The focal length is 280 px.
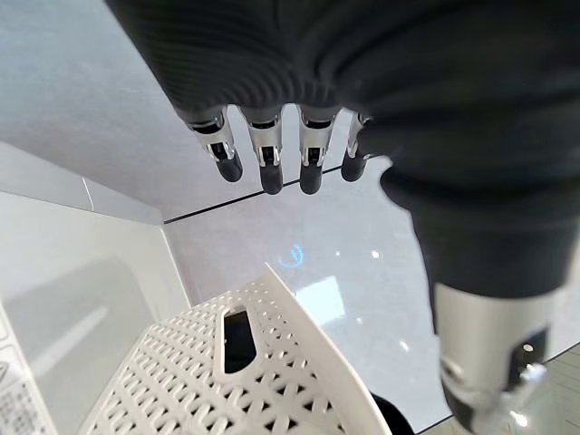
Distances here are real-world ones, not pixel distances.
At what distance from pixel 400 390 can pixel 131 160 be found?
2.366 ft

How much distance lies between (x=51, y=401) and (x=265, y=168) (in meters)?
0.171

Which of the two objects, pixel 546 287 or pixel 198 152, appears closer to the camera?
pixel 546 287

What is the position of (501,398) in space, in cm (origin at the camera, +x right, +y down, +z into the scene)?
(5.3, 4.2, 7.3)

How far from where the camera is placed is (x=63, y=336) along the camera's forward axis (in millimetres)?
179

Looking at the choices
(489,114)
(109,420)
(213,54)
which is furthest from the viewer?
(109,420)

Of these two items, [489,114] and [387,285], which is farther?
[387,285]

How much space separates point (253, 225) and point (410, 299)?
39.0cm

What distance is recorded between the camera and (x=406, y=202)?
0.066 m

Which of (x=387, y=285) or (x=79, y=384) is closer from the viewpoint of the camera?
(x=79, y=384)

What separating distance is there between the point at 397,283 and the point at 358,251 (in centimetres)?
12.0

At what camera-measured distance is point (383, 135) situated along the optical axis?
0.060 meters

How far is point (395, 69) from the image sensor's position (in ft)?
0.162

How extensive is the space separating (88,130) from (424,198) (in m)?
0.565

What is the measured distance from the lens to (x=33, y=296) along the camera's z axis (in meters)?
0.169

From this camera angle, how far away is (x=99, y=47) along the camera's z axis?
0.459m

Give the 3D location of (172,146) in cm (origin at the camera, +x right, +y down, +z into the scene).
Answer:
(-21.8, -15.4, 49.5)

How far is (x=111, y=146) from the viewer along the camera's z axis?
0.469 m

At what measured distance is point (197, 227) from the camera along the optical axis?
0.511m

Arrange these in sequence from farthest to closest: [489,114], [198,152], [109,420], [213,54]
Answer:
[198,152], [109,420], [213,54], [489,114]

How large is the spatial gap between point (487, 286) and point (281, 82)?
0.070m

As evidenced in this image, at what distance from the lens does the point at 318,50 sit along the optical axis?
0.184 ft

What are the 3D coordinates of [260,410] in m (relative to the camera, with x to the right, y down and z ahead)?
(-0.014, 0.068, 0.109)
